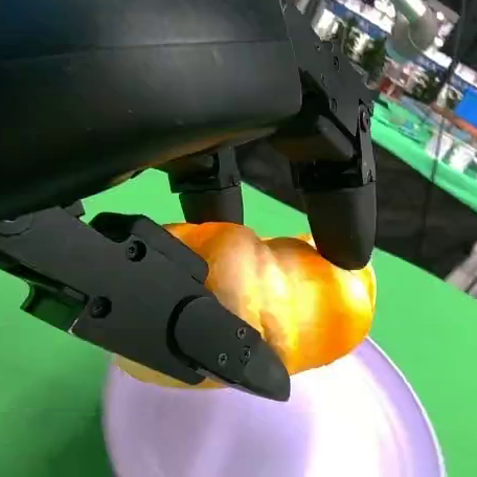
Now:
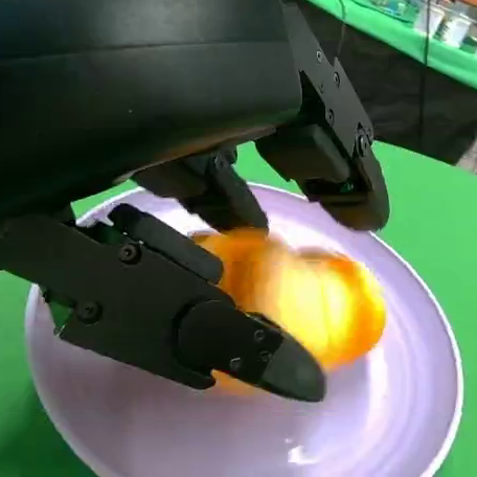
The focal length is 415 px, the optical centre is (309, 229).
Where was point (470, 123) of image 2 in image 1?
[466, 239]
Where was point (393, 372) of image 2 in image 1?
[382, 476]
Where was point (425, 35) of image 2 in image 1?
[434, 157]
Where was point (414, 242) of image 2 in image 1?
[409, 353]
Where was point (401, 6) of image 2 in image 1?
[416, 127]
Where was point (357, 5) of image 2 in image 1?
[379, 123]
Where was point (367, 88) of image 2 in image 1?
[377, 193]
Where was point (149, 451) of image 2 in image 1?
out of view
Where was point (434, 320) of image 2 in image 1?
[422, 433]
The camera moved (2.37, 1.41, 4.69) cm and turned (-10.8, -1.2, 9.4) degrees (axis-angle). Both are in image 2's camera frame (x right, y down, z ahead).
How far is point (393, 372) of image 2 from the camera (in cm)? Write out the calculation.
Match in image 1: (382, 476)
Lens distortion: too large to triangulate
Depth by eye: about 20.9 cm
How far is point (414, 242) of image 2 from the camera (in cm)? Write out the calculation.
Match in image 1: (409, 353)
Lens distortion: small
Corrected for the turn = (409, 353) rotated by (10.8, 1.2, -9.4) degrees = (427, 254)
Disparity in x = 427 - 414 = 13 px
Pixels from centre = 427 - 309 = 118 px
Depth = (focal length * move right - pixels from centre * move ahead) / disparity = (415 * 2.37 - 118 * 4.69) / 13 = (983.55 - 553.42) / 13 = 430.13 / 13 = 33.1 cm
